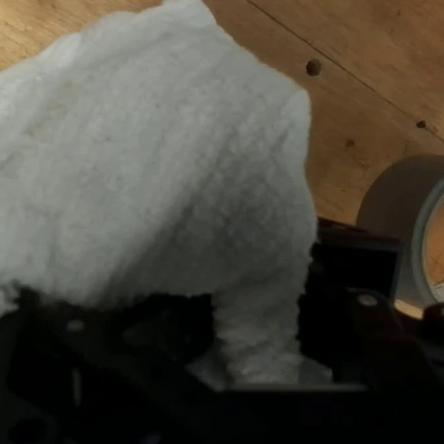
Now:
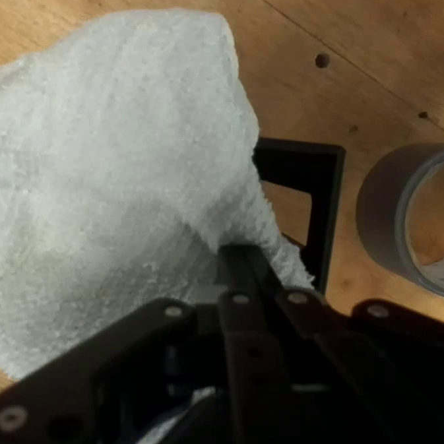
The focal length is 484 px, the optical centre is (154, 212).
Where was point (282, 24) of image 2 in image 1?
[267, 26]
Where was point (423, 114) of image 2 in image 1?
[421, 123]
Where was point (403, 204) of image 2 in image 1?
[419, 229]
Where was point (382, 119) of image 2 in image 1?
[380, 130]
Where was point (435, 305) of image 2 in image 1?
hidden
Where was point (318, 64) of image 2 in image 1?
[310, 71]
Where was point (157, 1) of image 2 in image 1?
[123, 2]
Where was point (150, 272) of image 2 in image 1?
hidden
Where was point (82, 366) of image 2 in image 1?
on the gripper
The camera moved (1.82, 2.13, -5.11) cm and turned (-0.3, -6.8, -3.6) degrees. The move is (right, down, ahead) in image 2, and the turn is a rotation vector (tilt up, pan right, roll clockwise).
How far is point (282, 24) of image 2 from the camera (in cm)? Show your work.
Match in image 1: (267, 26)
Lens distortion: small
With the camera's turn undone = (267, 26) rotated by (0.3, 6.8, 3.6) degrees = (342, 26)
Disparity in x = 342 - 282 = 60 px
Pixels from centre = 342 - 154 = 188 px
Depth = (focal length * move right - pixels from centre * move ahead) / disparity = (484 * 1.82 - 188 * (-5.11)) / 60 = (880.88 - (-960.68)) / 60 = 1841.56 / 60 = 30.7 cm
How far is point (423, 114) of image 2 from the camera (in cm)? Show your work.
Match in image 1: (421, 123)
Lens distortion: small
With the camera's turn undone = (421, 123) rotated by (0.3, 6.8, 3.6) degrees = (508, 133)
Disparity in x = 508 - 423 = 85 px
Pixels from centre = 508 - 154 = 354 px
Depth = (focal length * move right - pixels from centre * move ahead) / disparity = (484 * 1.82 - 354 * (-5.11)) / 85 = (880.88 - (-1808.94)) / 85 = 2689.82 / 85 = 31.6 cm
